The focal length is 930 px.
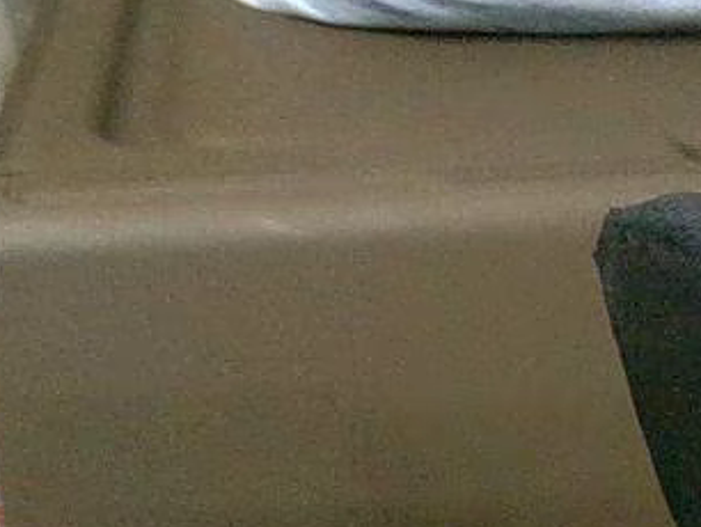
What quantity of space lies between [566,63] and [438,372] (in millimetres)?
119

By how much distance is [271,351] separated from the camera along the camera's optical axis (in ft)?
0.763

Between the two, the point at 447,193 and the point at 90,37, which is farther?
the point at 90,37

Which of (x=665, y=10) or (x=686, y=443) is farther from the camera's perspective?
(x=665, y=10)

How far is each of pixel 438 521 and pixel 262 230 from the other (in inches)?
3.58

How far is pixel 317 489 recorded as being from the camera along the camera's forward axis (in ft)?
0.819

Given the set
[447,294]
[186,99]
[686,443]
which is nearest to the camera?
[686,443]

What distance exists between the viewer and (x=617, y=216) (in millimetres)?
106

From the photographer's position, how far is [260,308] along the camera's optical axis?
0.746 feet

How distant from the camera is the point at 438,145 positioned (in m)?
0.256

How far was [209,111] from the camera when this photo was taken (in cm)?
27.3

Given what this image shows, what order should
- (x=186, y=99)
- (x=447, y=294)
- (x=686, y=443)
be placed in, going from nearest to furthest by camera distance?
(x=686, y=443), (x=447, y=294), (x=186, y=99)

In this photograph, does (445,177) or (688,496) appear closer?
(688,496)

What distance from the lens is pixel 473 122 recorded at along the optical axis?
0.874 ft

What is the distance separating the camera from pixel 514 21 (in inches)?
12.25

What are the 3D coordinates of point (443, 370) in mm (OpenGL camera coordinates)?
(22, -25, -235)

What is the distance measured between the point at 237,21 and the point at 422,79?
7.5 cm

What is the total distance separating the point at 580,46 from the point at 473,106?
0.058 m

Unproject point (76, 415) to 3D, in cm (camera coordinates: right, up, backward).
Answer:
(-6.9, -3.9, -23.3)

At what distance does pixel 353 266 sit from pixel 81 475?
0.297 ft

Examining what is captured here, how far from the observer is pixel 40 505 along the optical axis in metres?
0.243

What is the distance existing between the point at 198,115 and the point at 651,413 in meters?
0.197

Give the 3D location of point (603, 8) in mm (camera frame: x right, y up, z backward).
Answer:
(80, 81, -304)
